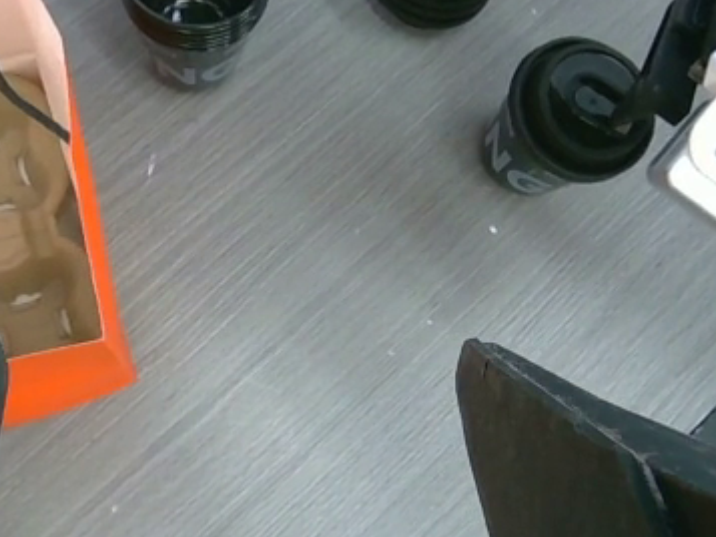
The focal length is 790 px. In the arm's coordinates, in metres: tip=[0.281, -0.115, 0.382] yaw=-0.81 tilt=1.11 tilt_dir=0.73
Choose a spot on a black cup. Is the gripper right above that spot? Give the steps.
Black cup: at (554, 135)
Going straight down, the gripper lands at: (202, 414)
Error right in the picture ≈ 0.199 m
Error up in the picture ≈ 0.153 m
Picture right, in the arm's axes = (cos(yaw), sin(yaw)) = (cos(-0.81), sin(-0.81)) = (0.689, -0.724)
Picture up, in the arm's axes = (-sin(yaw), cos(yaw)) = (0.724, 0.689)
Move = error right × picture right + error up × picture up = 0.199 × (0.689, -0.724) + 0.153 × (0.724, 0.689) = (0.248, -0.039) m
Target = tip + move = (0.281, -0.115) + (0.248, -0.039) = (0.529, -0.154) m
Distance to move = √(0.248² + (-0.039)²) = 0.251 m
Lined up (within 0.02 m)? 0.251 ≥ 0.02, so no
